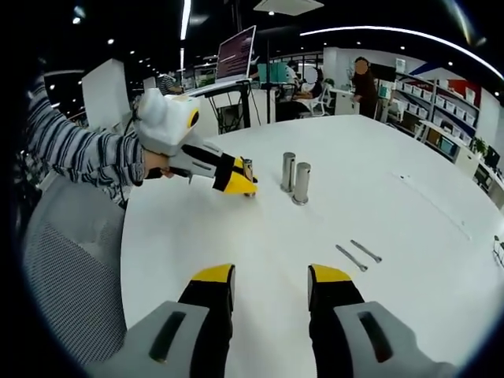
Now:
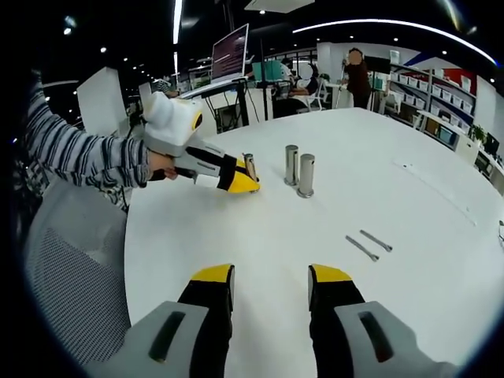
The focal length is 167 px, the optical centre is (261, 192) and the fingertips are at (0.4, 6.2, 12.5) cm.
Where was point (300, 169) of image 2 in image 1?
[296, 177]
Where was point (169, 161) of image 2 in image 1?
[164, 160]
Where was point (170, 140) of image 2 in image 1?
[164, 139]
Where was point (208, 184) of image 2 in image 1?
[203, 185]
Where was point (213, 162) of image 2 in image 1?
[210, 162]
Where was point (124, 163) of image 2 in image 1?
[119, 161]
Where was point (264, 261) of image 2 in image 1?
[259, 264]
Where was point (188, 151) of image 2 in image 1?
[184, 150]
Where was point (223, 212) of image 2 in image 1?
[218, 214]
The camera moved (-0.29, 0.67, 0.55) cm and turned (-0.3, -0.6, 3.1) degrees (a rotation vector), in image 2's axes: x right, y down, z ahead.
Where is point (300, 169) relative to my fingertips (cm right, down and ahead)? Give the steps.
Same point in image 1: (296, 177)
Lens distortion: small
With the camera's turn undone = (296, 177) rotated by (0.3, 0.6, -3.1) degrees = (297, 174)
Shift in y = 174 − 169 = 5 px, too small to triangulate
Depth by eye ≈ 23.2 cm
Right of the camera = (x − centre x) × depth / focal length = (300 − 261) × 23.2 / 167 = 5.4 cm
Down from the camera = (y − centre y) × depth / focal length = (169 − 192) × 23.2 / 167 = -3.2 cm
Offset = (right, down, depth) − fingertips = (5.4, -3.2, 23.2) − (0.4, 6.2, 12.5) = (5.0, -9.4, 10.7) cm
Between the fingers? no
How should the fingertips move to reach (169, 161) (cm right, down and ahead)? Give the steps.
Same point in image 1: (164, 160)
Lens distortion: too large to triangulate
Depth by eye ≈ 19.3 cm
Right of the camera ≈ -12.1 cm
Down from the camera ≈ -4.2 cm
Offset = (right, down, depth) − fingertips = (-12.1, -4.2, 19.3) − (0.4, 6.2, 12.5) = (-12.5, -10.4, 6.8) cm
Between the fingers? no
